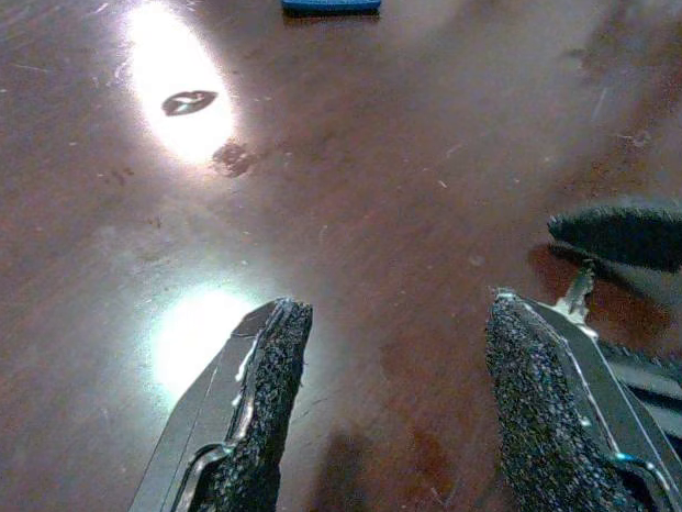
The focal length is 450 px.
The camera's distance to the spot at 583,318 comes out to 16 cm.
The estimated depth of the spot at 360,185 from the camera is 19 cm.
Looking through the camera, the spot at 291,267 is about 16 cm away.
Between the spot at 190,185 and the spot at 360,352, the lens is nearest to the spot at 360,352.
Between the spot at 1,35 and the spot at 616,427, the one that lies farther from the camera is the spot at 1,35.
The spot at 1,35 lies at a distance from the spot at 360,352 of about 27 cm.
